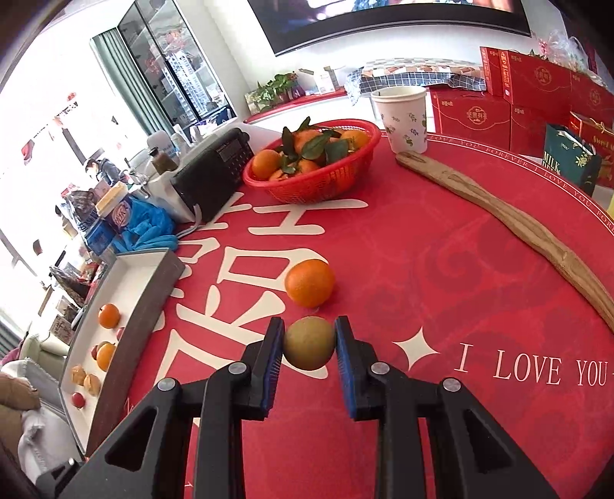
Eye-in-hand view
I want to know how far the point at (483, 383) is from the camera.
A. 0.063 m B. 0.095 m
B. 0.095 m
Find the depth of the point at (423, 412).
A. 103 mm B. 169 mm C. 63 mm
C. 63 mm
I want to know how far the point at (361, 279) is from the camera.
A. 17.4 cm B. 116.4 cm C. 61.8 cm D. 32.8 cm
A. 17.4 cm
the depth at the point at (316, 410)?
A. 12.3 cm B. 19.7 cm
A. 12.3 cm
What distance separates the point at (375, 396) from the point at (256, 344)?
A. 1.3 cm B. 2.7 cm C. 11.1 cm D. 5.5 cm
D. 5.5 cm
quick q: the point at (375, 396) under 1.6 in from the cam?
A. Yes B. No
B. No
